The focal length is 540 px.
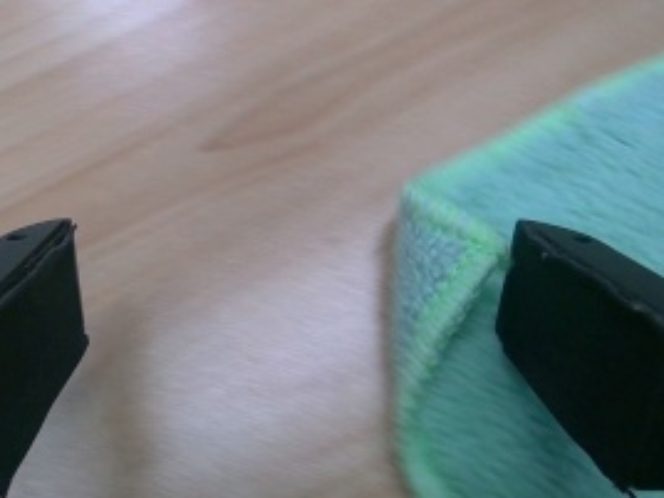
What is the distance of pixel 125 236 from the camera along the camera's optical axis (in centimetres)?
11.6

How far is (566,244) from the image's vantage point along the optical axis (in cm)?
9.0

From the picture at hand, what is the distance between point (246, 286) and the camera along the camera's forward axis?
113mm

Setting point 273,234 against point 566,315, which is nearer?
point 566,315

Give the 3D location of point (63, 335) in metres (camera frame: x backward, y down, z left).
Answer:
(-0.081, 0.014, 0.043)

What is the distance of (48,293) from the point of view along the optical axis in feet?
0.250

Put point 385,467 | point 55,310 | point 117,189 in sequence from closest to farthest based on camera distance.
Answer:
point 55,310, point 385,467, point 117,189

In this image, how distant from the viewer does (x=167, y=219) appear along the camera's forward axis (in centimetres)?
11.8

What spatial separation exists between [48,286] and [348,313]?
2.30 inches

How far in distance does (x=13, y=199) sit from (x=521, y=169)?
0.113 m

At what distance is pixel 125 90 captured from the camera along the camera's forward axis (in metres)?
0.134

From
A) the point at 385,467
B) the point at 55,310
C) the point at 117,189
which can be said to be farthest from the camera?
the point at 117,189

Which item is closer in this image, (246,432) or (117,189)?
(246,432)

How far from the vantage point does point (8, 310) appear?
6.6cm

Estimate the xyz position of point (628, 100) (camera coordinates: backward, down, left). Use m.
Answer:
(-0.141, -0.036, -0.071)

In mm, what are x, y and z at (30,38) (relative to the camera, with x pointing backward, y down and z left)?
(-140, -59, 84)

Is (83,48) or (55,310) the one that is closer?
(55,310)

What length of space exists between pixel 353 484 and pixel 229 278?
4.7 centimetres

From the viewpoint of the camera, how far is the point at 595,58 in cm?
14.9

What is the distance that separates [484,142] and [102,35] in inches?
4.12

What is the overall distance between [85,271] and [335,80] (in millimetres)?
78

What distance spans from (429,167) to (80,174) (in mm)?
83

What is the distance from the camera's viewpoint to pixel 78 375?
101mm
